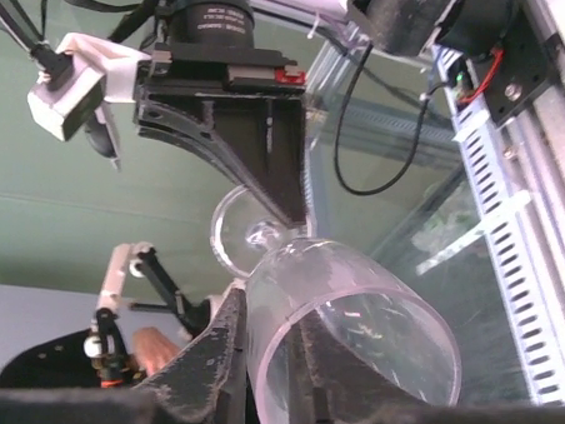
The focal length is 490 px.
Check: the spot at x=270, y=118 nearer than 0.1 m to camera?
no
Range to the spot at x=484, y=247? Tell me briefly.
The spot at x=484, y=247 sits about 0.459 m away.
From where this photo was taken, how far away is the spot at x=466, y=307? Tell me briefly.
Depth: 0.464 m.
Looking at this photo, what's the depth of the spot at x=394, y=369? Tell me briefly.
Estimated at 0.140 m.
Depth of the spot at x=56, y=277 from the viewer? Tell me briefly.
1.884 m.
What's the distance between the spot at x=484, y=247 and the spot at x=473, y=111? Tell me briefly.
About 0.142 m apart.
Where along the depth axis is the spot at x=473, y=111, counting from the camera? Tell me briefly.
Roughly 0.503 m.
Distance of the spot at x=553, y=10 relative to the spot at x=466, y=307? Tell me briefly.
Looks like 0.273 m.
